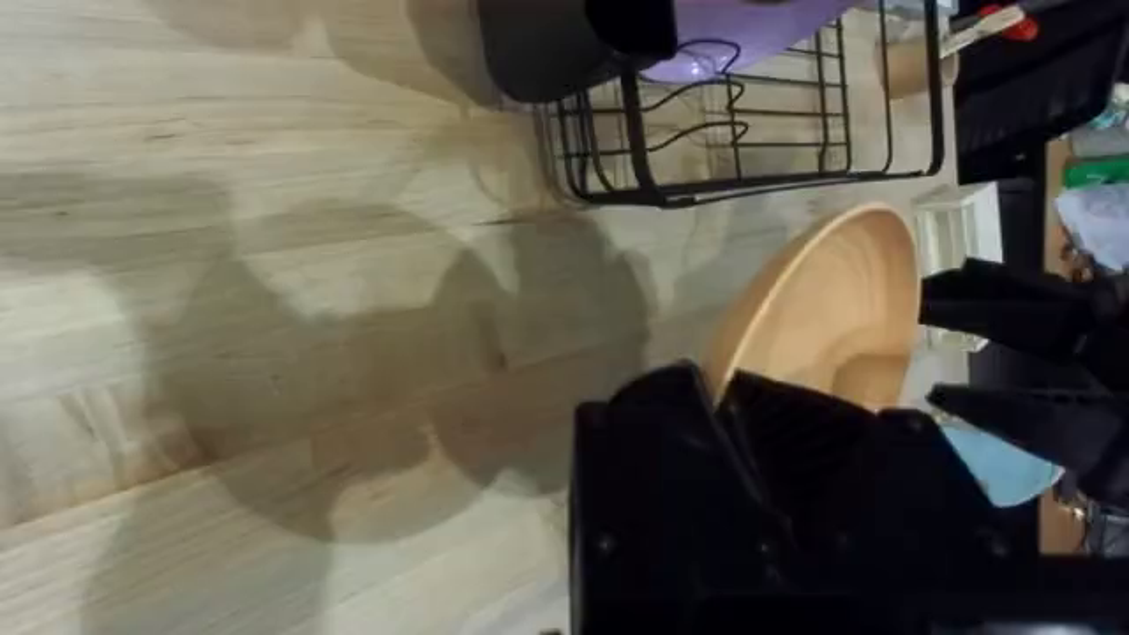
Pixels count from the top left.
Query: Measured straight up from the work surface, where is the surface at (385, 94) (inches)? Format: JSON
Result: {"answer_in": 0.0}
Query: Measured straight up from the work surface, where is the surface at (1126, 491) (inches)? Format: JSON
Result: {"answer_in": 10.6}
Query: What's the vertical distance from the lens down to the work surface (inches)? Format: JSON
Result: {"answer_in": 13.0}
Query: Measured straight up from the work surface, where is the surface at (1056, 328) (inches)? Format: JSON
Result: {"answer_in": 9.1}
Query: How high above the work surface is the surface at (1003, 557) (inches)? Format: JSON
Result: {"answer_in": 11.8}
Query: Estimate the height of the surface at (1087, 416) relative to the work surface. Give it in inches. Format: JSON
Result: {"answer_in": 10.1}
